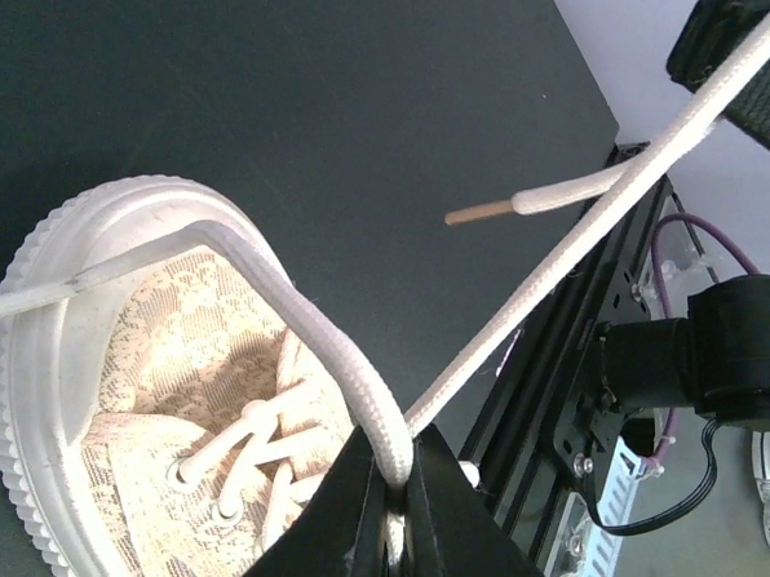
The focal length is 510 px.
Operator: How deep is the shoe at (x=167, y=425) relative to the fingertips, in the gripper's pointing direction? Answer in a sentence.
Robot: The axial distance from the jaws to the shoe at (x=167, y=425) is 33 millimeters.
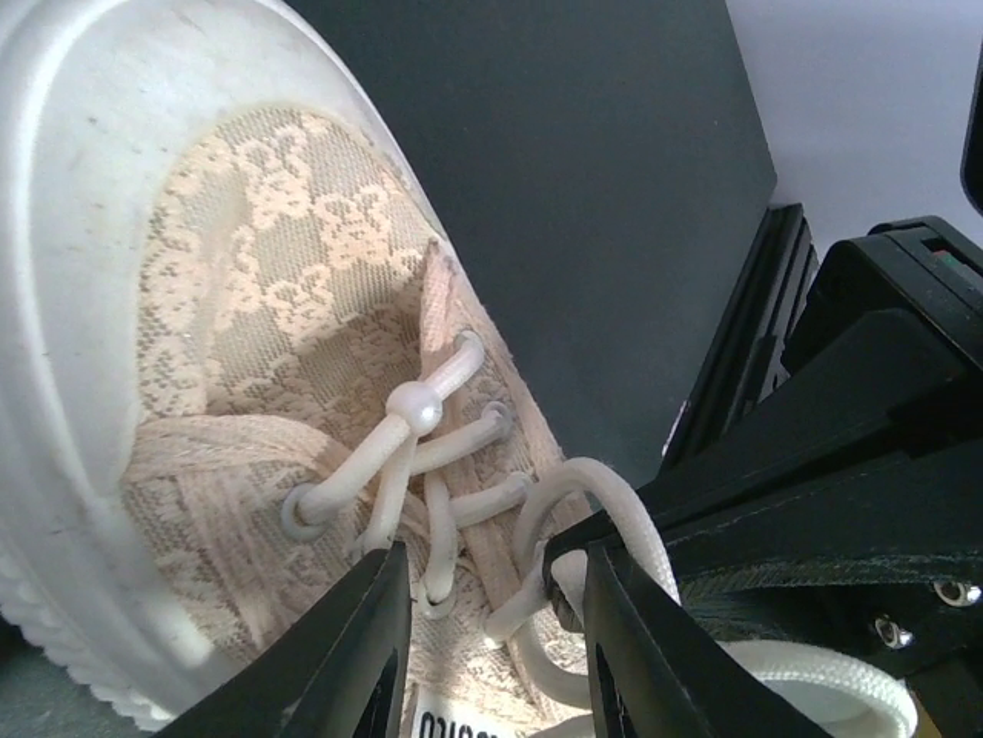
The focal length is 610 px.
Operator: How deep is the shoe at (x=243, y=315) relative to the fingertips, in the gripper's pointing direction? Answer in a sentence.
Robot: The axial distance from the jaws to the shoe at (x=243, y=315) is 24 millimeters.
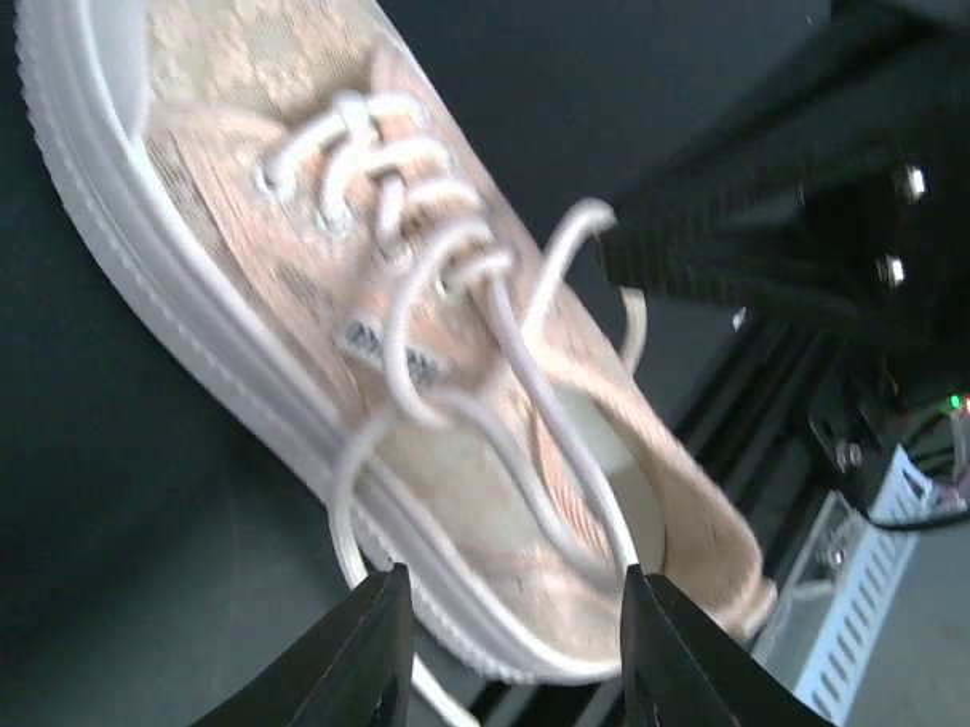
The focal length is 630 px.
Operator: How deep is the shoe relative to the fingertips, in the gripper's pointing direction? Answer in a sentence.
Robot: The axial distance from the jaws to the shoe is 76 millimeters.
